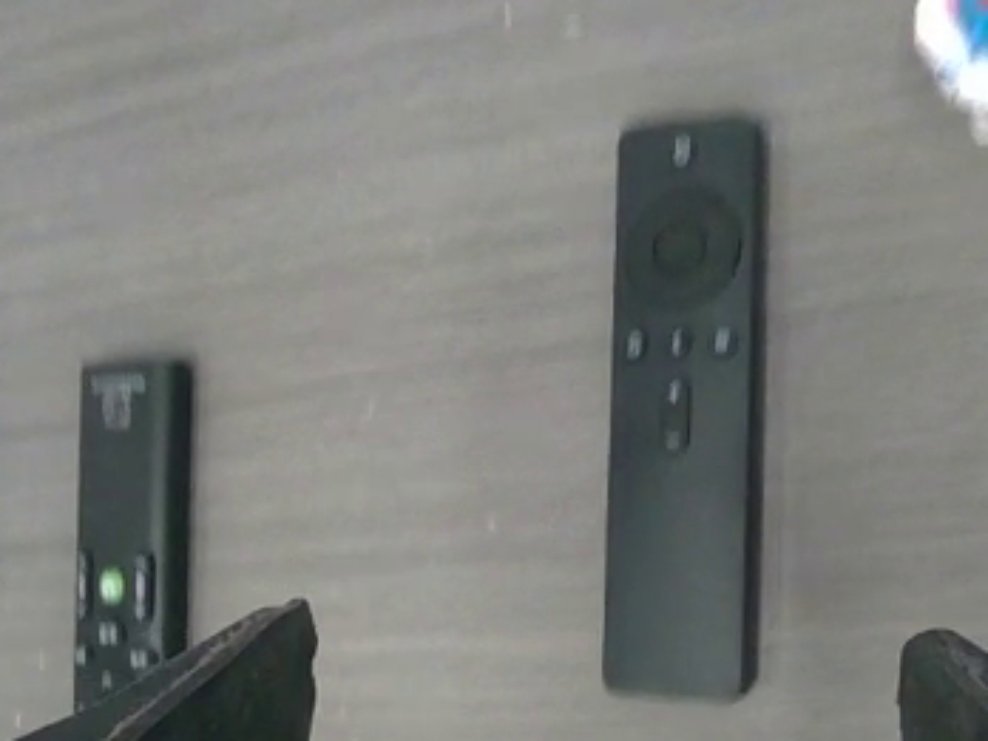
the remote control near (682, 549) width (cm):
4
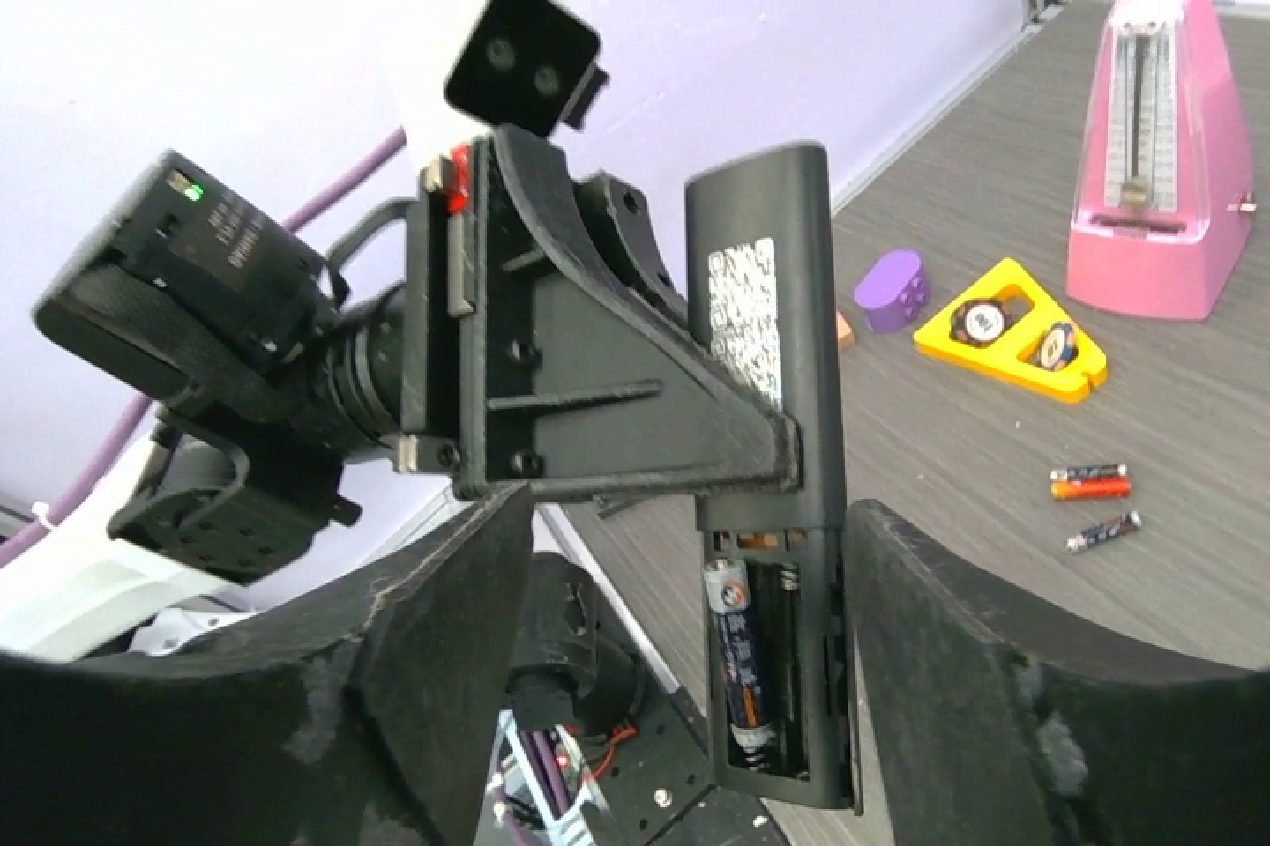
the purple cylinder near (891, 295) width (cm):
6
